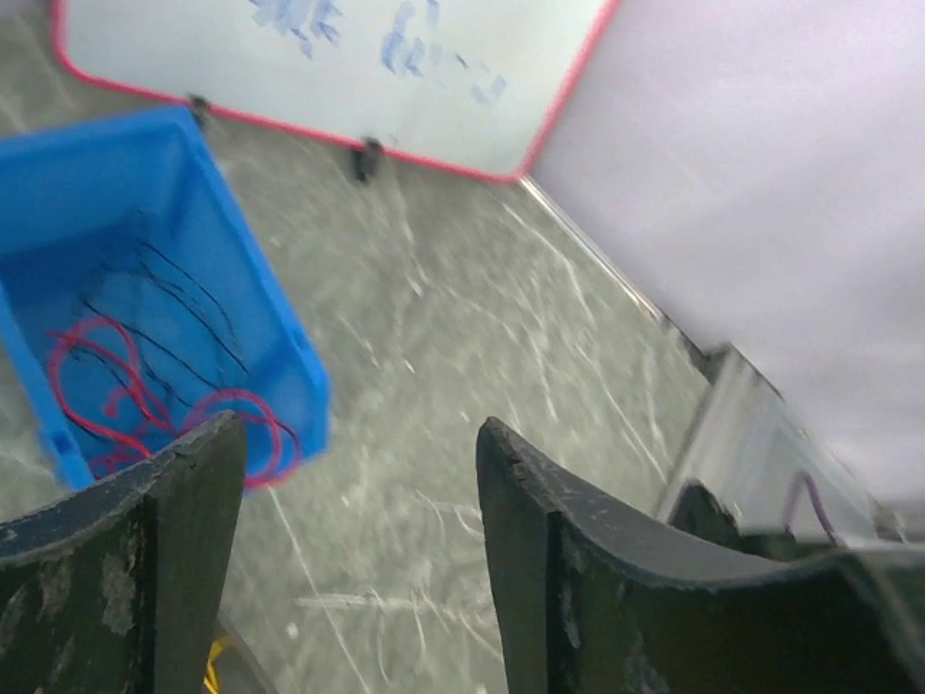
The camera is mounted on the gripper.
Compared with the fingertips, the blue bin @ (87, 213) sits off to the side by 202mm to the left.
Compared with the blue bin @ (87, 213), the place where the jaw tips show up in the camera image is lower.
